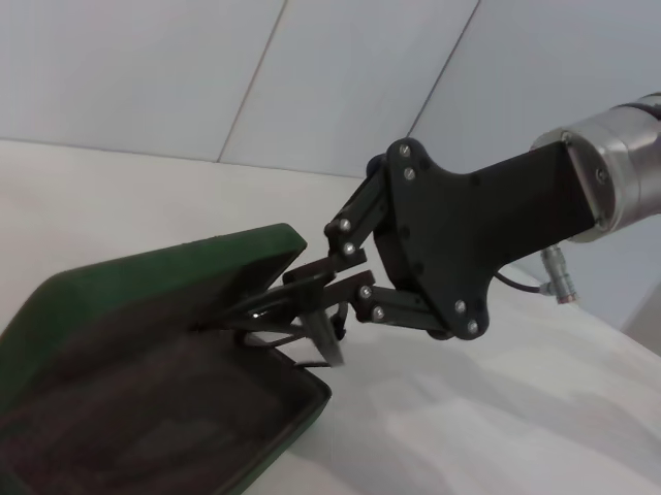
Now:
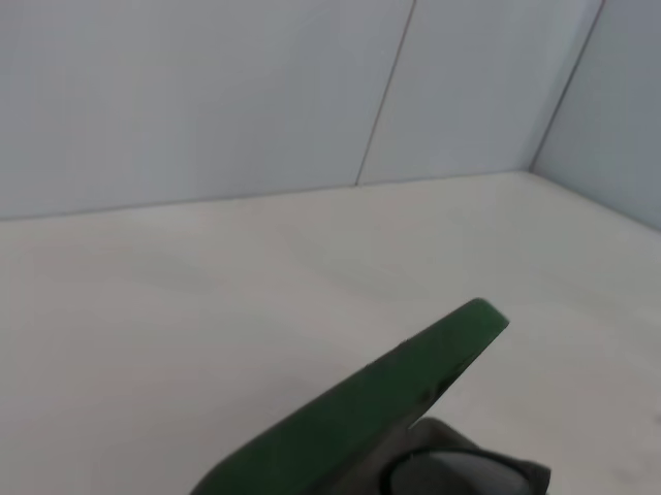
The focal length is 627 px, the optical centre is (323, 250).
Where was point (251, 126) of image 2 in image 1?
[118, 85]
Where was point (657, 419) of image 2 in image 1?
[437, 366]
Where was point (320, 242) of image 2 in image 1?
[174, 200]
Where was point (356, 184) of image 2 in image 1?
[218, 161]
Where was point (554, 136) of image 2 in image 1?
hidden
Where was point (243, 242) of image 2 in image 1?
[98, 187]
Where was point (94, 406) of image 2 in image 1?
out of view
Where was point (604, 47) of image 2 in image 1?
[450, 80]
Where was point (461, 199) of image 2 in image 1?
[313, 191]
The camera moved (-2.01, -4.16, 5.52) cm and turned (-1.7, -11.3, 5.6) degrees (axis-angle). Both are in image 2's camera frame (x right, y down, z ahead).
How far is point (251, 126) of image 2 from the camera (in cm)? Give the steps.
Same point in image 1: (118, 85)
Lens distortion: small
With the camera's turn undone = (118, 85) rotated by (1.7, 11.3, -5.6) degrees = (232, 87)
Disparity in y = 87 - 126 = -39 px
Pixels from centre = 87 - 250 = -163 px
Depth = (focal length * move down - pixels from centre * move ahead) / disparity = (627 * (-4.16) - (-163) * 5.52) / (-39) = (-2608.32 - (-899.76)) / (-39) = -1708.56 / (-39) = 43.8 cm
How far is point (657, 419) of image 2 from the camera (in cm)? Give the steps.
Same point in image 1: (437, 366)
Lens distortion: small
With the camera's turn undone = (437, 366) rotated by (1.7, 11.3, -5.6) degrees = (581, 335)
Disparity in y = 335 - 419 = -84 px
Pixels from centre = 335 - 250 = 85 px
Depth = (focal length * move down - pixels from centre * move ahead) / disparity = (627 * (-4.16) - 85 * 5.52) / (-84) = (-2608.32 - 469.2) / (-84) = -3077.52 / (-84) = 36.6 cm
